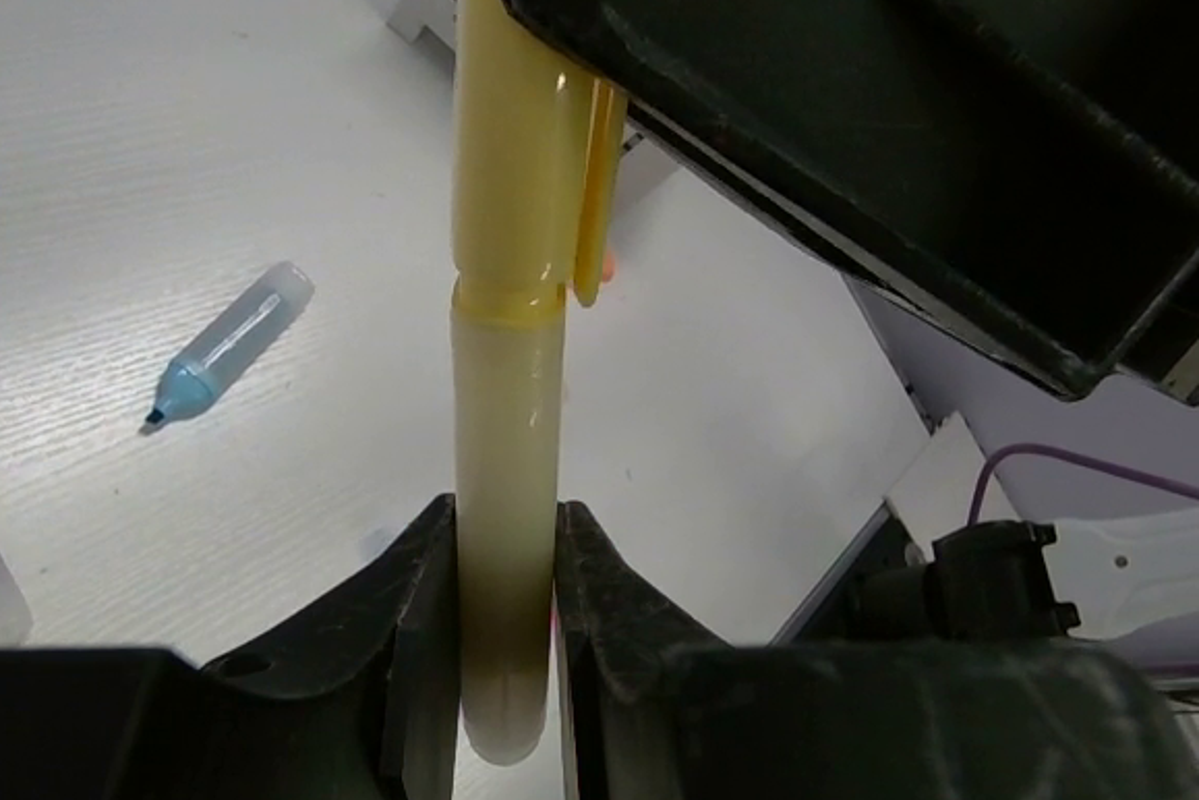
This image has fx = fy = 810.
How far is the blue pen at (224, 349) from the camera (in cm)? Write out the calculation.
Real size ≈ 2.3 cm
Edge pixels: (205, 329), (244, 369)
Apparent size = sqrt((244 - 205)^2 + (369 - 329)^2) = 56 px
Distance from the camera = focal length * real size / apparent size = 810 * 2.3 / 56 = 33.3 cm
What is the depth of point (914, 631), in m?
0.52
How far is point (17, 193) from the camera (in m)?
0.33
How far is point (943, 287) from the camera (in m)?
0.09
